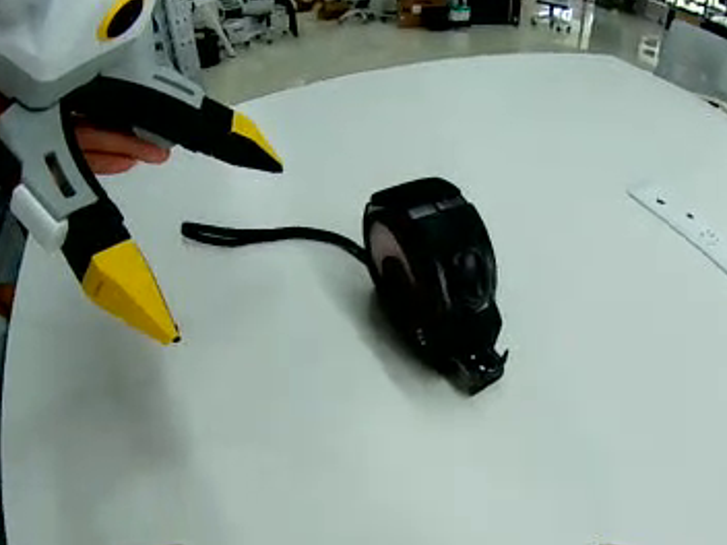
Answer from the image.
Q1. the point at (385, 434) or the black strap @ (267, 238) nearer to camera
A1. point at (385, 434)

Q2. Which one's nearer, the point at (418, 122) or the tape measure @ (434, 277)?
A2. tape measure @ (434, 277)

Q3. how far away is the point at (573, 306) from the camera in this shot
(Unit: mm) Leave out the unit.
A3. 266

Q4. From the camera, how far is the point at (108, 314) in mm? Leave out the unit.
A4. 307

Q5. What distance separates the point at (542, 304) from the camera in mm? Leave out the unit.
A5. 269

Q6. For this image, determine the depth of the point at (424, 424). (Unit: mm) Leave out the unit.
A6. 215

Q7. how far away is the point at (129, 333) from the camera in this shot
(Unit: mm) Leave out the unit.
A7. 289

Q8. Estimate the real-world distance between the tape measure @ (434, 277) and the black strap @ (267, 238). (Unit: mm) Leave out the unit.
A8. 177

